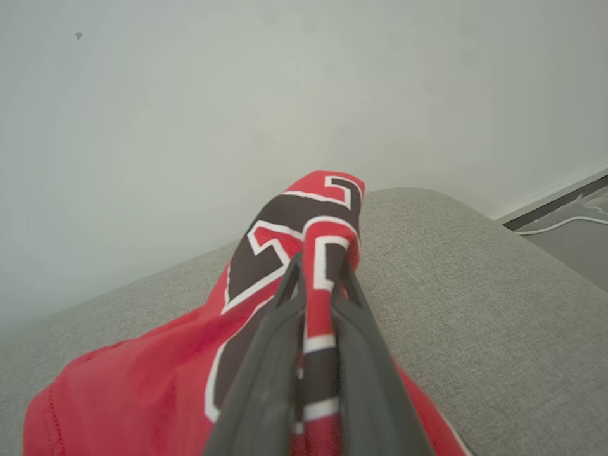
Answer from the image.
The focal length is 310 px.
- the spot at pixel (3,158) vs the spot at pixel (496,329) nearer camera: the spot at pixel (496,329)
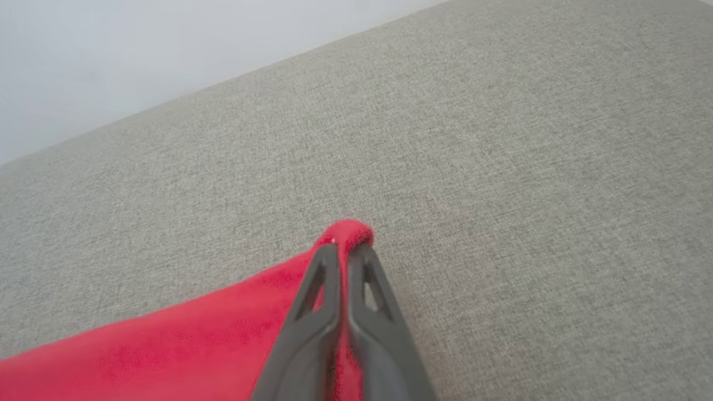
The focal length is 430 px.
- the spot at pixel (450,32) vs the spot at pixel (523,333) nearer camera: the spot at pixel (523,333)
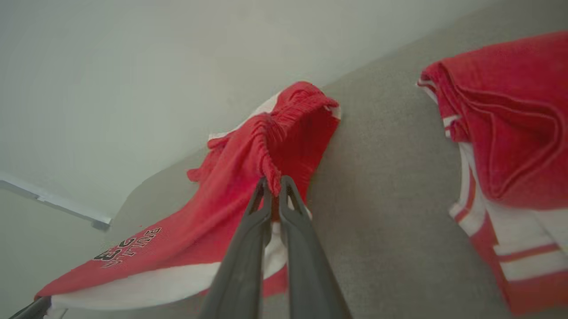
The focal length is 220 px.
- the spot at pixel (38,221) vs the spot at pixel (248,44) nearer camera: the spot at pixel (248,44)
